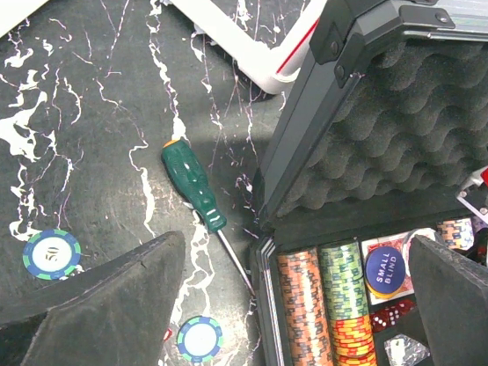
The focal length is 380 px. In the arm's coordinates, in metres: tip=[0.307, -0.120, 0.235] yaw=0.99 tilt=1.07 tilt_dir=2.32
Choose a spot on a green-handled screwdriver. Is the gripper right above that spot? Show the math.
Green-handled screwdriver: at (192, 184)
Where the gripper would land: (201, 245)
Error right in the image ≈ -0.014 m
Error up in the image ≈ 0.053 m
Image right, in the arm's axes = (cos(yaw), sin(yaw)) = (cos(0.99), sin(0.99)) = (0.549, 0.836)
Image up, in the arm's axes = (-sin(yaw), cos(yaw)) = (-0.836, 0.549)
Move = error right × image right + error up × image up = -0.014 × (0.549, 0.836) + 0.053 × (-0.836, 0.549) = (-0.052, 0.017) m
Target = tip + move = (0.307, -0.120) + (-0.052, 0.017) = (0.255, -0.103) m
Distance to move = √((-0.052)² + 0.017²) = 0.055 m
Lined up (within 0.02 m)? 0.055 ≥ 0.02, so no
